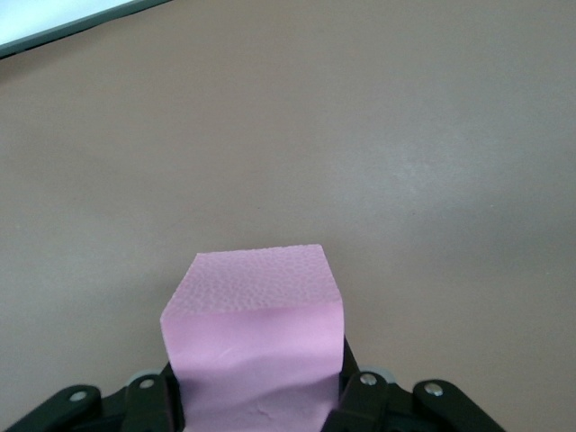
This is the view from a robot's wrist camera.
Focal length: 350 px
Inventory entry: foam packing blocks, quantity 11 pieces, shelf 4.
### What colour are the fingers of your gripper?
Black

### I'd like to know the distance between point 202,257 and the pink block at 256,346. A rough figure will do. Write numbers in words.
Fifty-nine millimetres.

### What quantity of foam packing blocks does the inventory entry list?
11 pieces

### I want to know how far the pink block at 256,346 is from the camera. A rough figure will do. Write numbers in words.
One hundred ten millimetres.

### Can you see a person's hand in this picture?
No, there is no hand in view.

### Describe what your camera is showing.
A pink block with a textured top sits between two black gripper fingers in front of a plain beige-grey surface, with part of a pale, dark-edged object in the top left corner.

